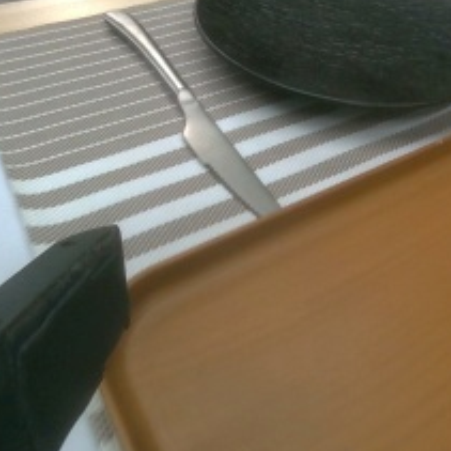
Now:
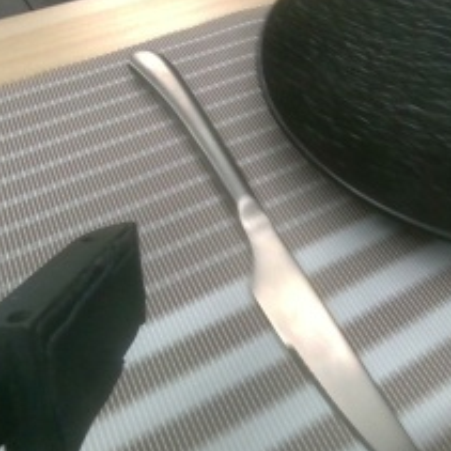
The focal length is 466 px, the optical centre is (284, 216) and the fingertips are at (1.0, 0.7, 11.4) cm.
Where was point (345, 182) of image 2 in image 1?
[257, 74]
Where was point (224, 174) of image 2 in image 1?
[170, 80]
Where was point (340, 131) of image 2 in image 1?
[252, 51]
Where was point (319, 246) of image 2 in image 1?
[234, 118]
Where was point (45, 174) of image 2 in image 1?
[42, 80]
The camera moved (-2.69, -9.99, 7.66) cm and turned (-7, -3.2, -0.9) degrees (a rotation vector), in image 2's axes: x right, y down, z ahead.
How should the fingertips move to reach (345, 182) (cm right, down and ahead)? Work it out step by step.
In image 1: (257, 74)
Lens distortion: small
Corrected for the turn = (257, 74) rotated by (7, 3.2, 0.9) degrees = (285, 9)
Disparity in y = 9 - 182 = -173 px
Pixels from centre = 9 - 216 = -207 px
Depth = (focal length · move down - pixels from centre · move ahead) / disparity = (466 · (-9.99) - (-207) · 7.66) / (-173) = (-4655.34 - (-1585.62)) / (-173) = -3069.72 / (-173) = 17.7 cm
Right of the camera = (x - centre x) · depth / focal length = (345 - 284) · 17.7 / 466 = 2.3 cm
Down from the camera = (y - centre y) · depth / focal length = (182 - 216) · 17.7 / 466 = -1.3 cm
From the fingertips = (right, down, depth) - fingertips = (2.3, -1.3, 17.7) - (1.0, 0.7, 11.4) = (1.3, -2.0, 6.3) cm
Would closing now pinch that exact spot? no
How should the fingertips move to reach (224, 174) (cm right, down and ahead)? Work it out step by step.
In image 1: (170, 80)
Lens distortion: small
Corrected for the turn = (170, 80) rotated by (7, 3.2, 0.9) degrees = (195, 16)
Disparity in y = 16 - 174 = -158 px
Pixels from centre = 16 - 216 = -200 px
Depth = (focal length · move down - pixels from centre · move ahead) / disparity = (466 · (-9.99) - (-200) · 7.66) / (-158) = (-4655.34 - (-1532)) / (-158) = -3123.34 / (-158) = 19.8 cm
Right of the camera = (x - centre x) · depth / focal length = (224 - 284) · 19.8 / 466 = -2.5 cm
Down from the camera = (y - centre y) · depth / focal length = (174 - 216) · 19.8 / 466 = -1.8 cm
From the fingertips = (right, down, depth) - fingertips = (-2.5, -1.8, 19.8) - (1.0, 0.7, 11.4) = (-3.5, -2.5, 8.4) cm
Would closing now pinch that exact spot? no
